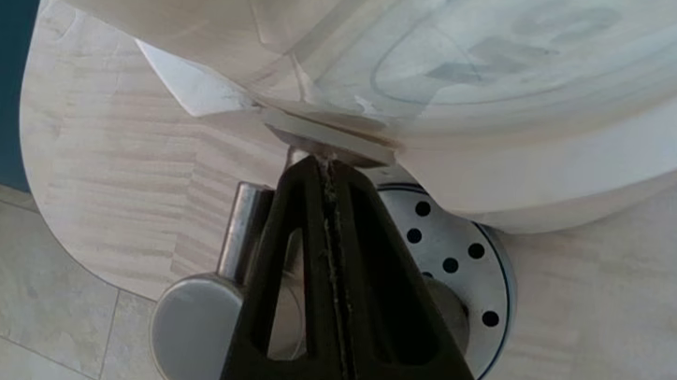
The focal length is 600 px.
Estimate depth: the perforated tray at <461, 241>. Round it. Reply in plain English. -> About 12 inches.
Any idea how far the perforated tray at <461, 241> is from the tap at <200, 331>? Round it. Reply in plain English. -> About 9 inches.
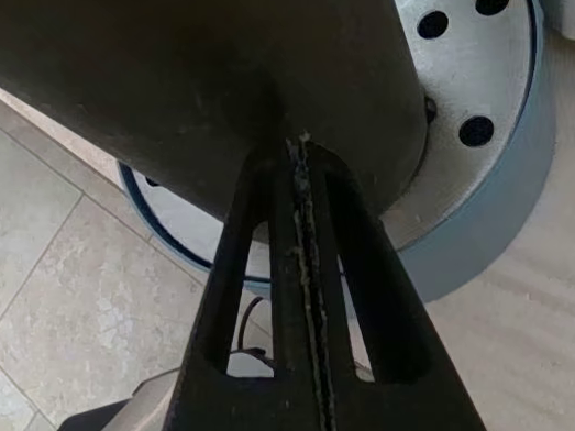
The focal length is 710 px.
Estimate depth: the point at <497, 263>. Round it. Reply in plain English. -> About 8 inches.
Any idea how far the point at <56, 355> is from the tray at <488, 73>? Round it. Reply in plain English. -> About 46 inches.
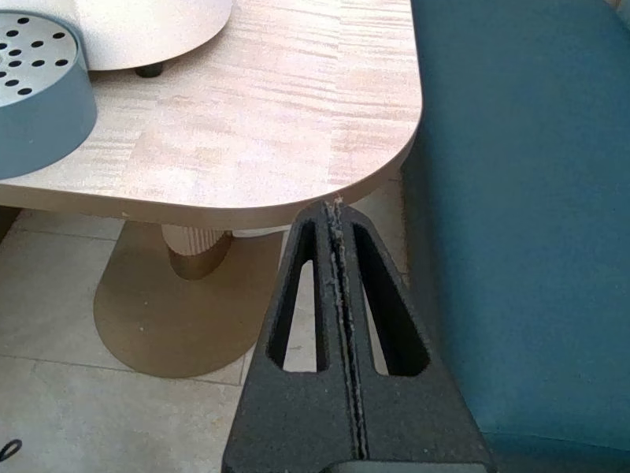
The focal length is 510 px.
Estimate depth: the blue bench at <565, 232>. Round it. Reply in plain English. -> About 30 inches.
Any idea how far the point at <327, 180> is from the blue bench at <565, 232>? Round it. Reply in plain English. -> About 22 inches.
